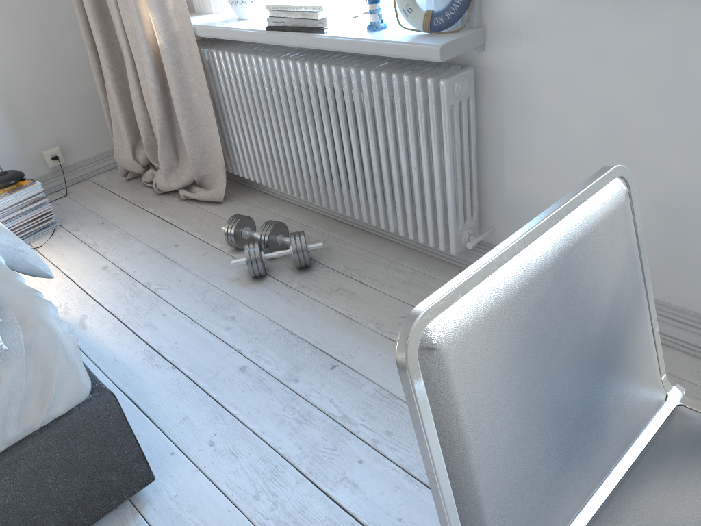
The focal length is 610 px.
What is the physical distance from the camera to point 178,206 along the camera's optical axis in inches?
108

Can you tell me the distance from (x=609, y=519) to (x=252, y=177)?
2.12 m

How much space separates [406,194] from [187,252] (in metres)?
0.96

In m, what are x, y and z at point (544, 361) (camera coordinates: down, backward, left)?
(0.09, -0.65, -0.21)

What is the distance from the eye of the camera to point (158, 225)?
2.62m

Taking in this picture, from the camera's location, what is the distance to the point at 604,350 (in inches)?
28.8

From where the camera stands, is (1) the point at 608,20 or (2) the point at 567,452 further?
(1) the point at 608,20

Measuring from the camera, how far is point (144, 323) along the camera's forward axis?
6.58ft

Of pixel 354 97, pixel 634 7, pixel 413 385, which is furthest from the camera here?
pixel 354 97

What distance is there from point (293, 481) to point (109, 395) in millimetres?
449

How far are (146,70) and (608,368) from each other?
88.3 inches

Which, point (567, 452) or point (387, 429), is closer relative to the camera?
point (567, 452)

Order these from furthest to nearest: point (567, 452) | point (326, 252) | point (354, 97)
1. point (326, 252)
2. point (354, 97)
3. point (567, 452)

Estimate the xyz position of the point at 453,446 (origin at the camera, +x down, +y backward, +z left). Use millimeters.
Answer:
(165, -579, -98)

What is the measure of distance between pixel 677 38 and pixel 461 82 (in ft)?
1.71

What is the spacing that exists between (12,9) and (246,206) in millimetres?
1435

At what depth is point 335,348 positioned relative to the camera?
1.76m

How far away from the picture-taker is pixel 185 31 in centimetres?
232

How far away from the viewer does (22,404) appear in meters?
1.14

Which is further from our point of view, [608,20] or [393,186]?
[393,186]

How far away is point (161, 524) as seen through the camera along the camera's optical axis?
4.39 ft

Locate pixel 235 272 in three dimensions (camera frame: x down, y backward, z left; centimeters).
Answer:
(-1, -220, 42)

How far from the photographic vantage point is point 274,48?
2.21m
